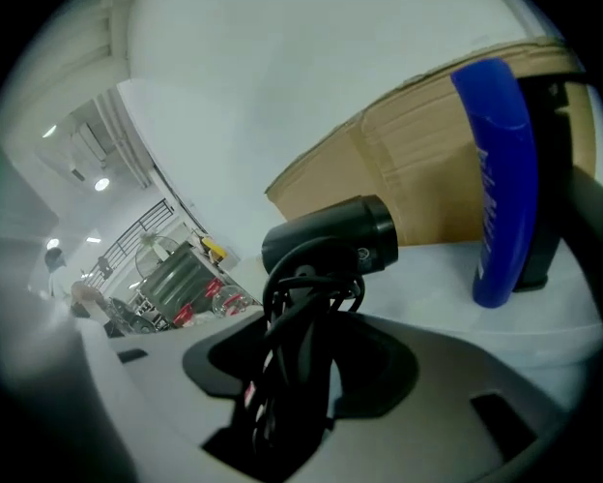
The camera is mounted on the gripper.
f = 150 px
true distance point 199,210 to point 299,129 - 147.4 cm
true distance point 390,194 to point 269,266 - 18.5 cm
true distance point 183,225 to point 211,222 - 479.2 cm
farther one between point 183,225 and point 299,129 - Point 183,225
